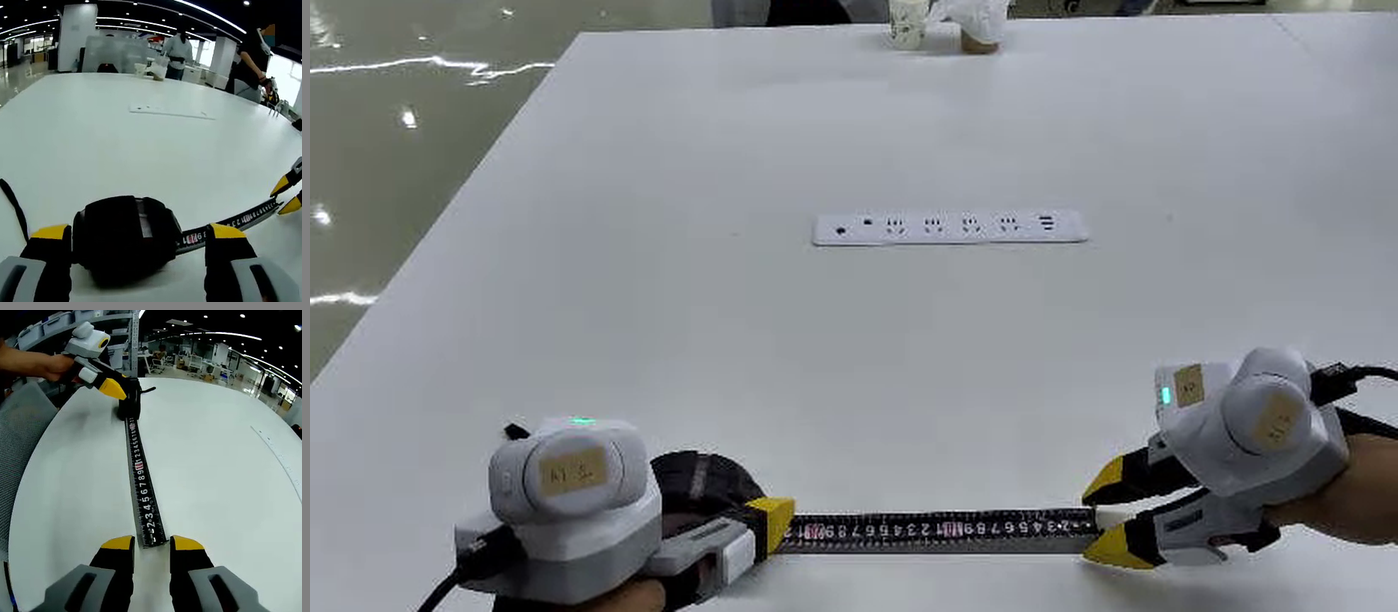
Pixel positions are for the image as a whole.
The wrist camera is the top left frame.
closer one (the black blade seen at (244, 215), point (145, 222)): point (145, 222)
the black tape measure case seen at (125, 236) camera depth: 8.6 cm
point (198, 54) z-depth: 550.8 cm
